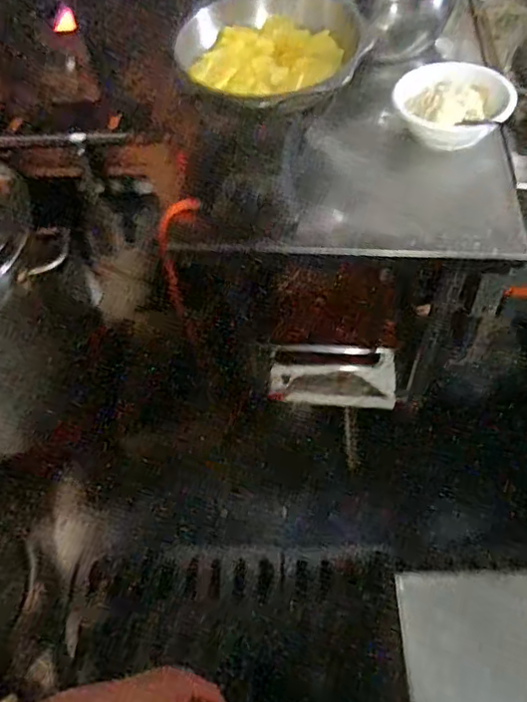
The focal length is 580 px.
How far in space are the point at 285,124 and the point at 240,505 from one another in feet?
3.18

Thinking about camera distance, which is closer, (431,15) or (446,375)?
(431,15)

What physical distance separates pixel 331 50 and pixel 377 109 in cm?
26.3

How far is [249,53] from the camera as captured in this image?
1.06 m

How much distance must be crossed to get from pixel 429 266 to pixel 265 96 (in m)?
0.61

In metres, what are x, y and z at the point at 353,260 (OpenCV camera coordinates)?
(0.221, -0.222, 1.411)

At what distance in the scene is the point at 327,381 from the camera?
4.916 ft

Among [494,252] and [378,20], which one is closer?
[494,252]

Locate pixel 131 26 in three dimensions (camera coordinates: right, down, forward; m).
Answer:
(-0.249, -0.615, 1.079)

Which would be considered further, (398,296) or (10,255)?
(398,296)

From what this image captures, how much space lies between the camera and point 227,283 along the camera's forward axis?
4.861ft

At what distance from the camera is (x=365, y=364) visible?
1476 mm

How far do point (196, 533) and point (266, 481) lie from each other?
218 millimetres

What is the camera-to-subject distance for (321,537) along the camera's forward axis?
1.51 metres

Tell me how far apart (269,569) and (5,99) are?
119.6 cm

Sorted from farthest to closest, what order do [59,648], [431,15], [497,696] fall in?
[59,648] → [431,15] → [497,696]

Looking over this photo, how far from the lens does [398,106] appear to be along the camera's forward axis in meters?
1.10

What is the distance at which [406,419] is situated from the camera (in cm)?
145.5

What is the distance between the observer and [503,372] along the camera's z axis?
1.33 metres

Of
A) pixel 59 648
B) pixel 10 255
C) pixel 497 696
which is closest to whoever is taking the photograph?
pixel 497 696

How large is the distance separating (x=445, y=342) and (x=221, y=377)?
1.899ft

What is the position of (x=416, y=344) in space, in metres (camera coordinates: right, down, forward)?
(0.377, -0.017, 1.418)

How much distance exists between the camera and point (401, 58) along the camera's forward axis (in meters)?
1.23
